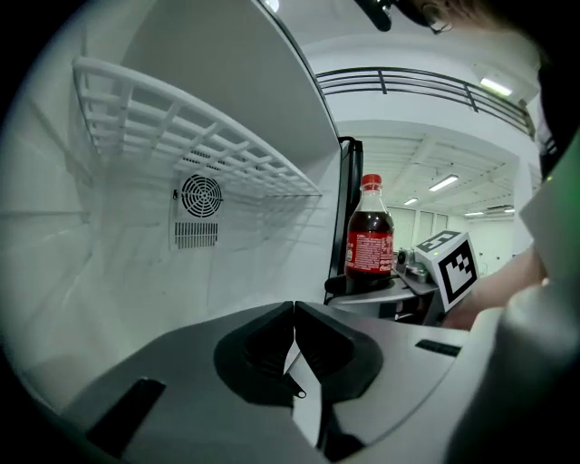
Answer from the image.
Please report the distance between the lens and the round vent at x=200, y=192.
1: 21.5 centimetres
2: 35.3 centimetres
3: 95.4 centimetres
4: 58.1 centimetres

1

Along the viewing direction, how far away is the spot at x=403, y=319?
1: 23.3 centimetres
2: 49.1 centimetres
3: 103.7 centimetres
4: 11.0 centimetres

4

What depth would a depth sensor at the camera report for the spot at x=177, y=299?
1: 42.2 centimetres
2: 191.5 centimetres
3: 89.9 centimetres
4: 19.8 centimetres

4

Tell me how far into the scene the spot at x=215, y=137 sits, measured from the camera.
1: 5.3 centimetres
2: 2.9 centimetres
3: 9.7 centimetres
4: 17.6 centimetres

3

